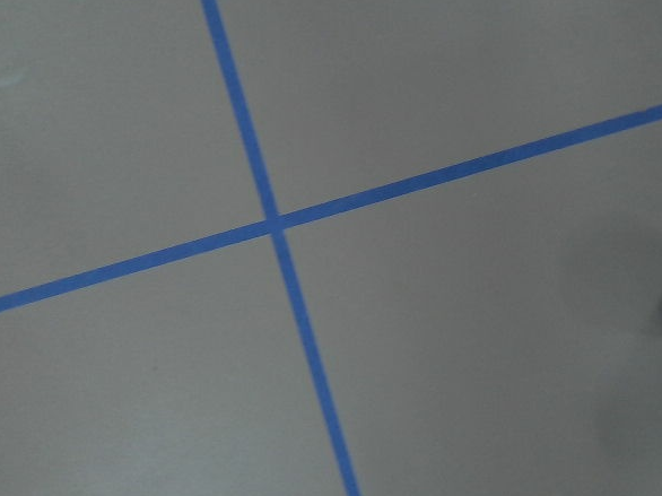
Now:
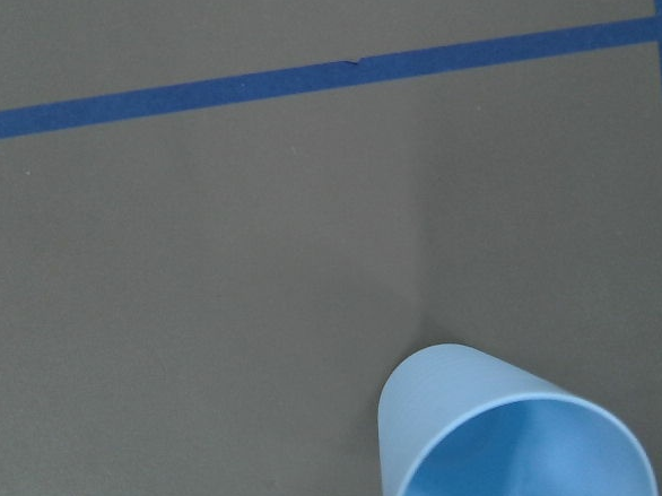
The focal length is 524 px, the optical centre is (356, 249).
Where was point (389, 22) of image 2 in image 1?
[656, 87]
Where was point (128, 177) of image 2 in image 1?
[520, 192]
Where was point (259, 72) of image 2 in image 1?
[587, 125]
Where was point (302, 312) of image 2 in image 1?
[616, 257]
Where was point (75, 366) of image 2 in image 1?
[496, 298]
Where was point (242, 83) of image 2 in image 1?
[578, 132]
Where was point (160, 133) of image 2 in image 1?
[536, 166]
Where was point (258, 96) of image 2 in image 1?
[587, 138]
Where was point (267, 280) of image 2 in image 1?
[596, 241]
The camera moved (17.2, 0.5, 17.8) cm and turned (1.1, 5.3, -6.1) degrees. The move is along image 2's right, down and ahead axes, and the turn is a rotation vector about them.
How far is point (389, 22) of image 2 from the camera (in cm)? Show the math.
In image 1: (656, 87)
Lens distortion: small
Without the rotation = (656, 87) rotated by (-1.1, -5.3, 6.1) degrees = (607, 134)
Shift in x = 607 - 389 = 218 px
Pixels from centre = 607 - 356 = 251 px
Depth = (focal length × move right - pixels from centre × move ahead) / shift = (524 × 17.2 - 251 × 17.8) / 218 = (9012.8 - 4467.8) / 218 = 4545 / 218 = 20.8 cm
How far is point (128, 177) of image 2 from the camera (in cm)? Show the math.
In image 1: (520, 192)
Lens distortion: small
Without the rotation = (520, 192) rotated by (-1.1, -5.3, 6.1) degrees = (472, 218)
Shift in x = 472 - 128 = 344 px
Pixels from centre = 472 - 356 = 116 px
Depth = (focal length × move right - pixels from centre × move ahead) / shift = (524 × 17.2 - 116 × 17.8) / 344 = (9012.8 - 2064.8) / 344 = 6948 / 344 = 20.2 cm
